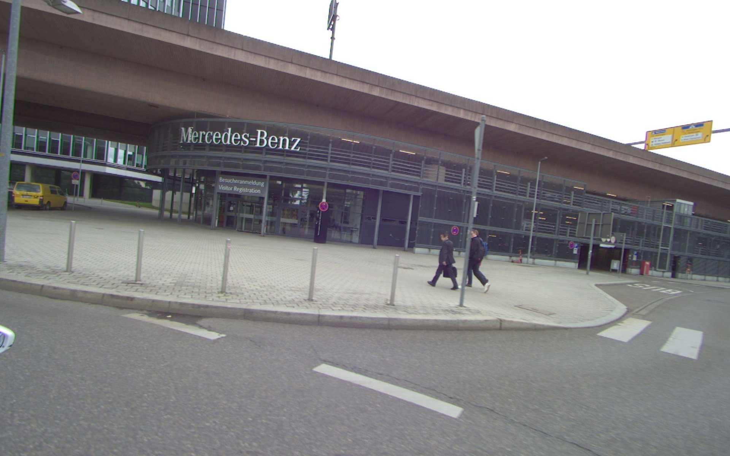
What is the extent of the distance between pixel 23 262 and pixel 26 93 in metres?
26.4

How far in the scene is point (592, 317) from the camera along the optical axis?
30.8 feet

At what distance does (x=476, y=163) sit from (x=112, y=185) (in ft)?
264

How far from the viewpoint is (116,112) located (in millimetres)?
27841

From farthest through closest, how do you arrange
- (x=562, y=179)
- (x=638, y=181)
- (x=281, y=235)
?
1. (x=638, y=181)
2. (x=562, y=179)
3. (x=281, y=235)

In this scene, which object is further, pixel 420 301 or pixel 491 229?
pixel 491 229

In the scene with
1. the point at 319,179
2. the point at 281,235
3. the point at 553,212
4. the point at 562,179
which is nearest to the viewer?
the point at 319,179

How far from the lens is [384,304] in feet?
23.1

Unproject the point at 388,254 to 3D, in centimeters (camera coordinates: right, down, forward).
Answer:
(138, 100, 2339)

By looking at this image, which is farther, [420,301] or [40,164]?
[40,164]

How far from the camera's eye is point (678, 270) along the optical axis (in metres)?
38.7

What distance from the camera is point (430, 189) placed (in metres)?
26.6

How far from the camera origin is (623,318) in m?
10.1

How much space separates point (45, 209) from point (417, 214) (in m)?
27.9

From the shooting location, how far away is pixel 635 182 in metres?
42.9

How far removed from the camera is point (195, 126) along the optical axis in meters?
25.6

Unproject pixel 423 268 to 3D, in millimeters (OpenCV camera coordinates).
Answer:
(2703, 1370, 17751)

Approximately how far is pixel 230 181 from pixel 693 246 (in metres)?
46.3

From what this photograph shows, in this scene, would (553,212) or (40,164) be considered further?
(40,164)

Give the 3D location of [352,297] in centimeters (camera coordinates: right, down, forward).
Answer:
(-28, 114, 753)

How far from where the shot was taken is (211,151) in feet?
81.9

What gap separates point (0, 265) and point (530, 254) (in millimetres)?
30471

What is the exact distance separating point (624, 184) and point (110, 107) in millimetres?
49891
